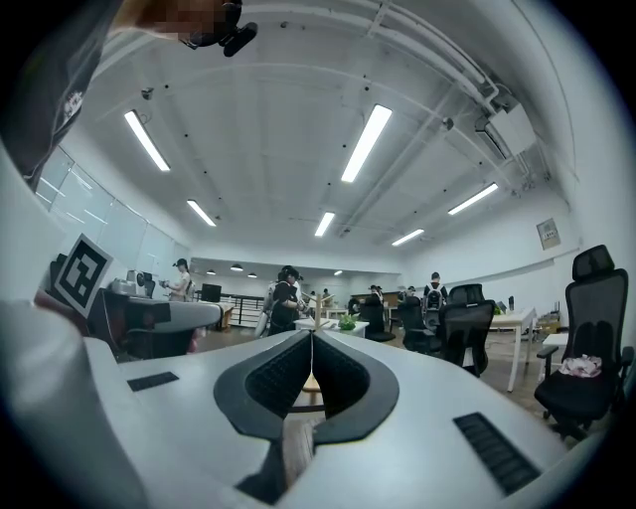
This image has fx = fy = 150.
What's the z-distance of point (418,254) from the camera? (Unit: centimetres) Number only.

484.4

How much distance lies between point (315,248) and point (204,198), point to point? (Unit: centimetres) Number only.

389.9

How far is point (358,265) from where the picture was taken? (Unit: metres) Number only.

5.481

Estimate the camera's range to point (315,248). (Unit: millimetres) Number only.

5294

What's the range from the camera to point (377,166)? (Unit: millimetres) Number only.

2637

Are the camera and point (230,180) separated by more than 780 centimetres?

no

